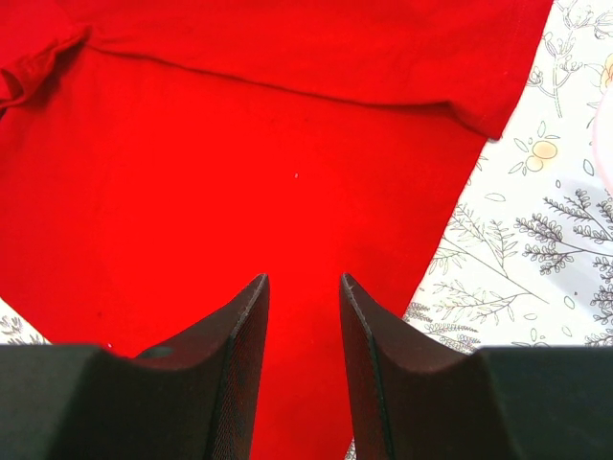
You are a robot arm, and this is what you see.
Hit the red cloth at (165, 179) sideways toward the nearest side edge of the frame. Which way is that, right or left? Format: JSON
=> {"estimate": "left"}
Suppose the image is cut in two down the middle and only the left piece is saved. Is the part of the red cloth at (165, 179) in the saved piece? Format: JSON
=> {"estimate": "yes"}
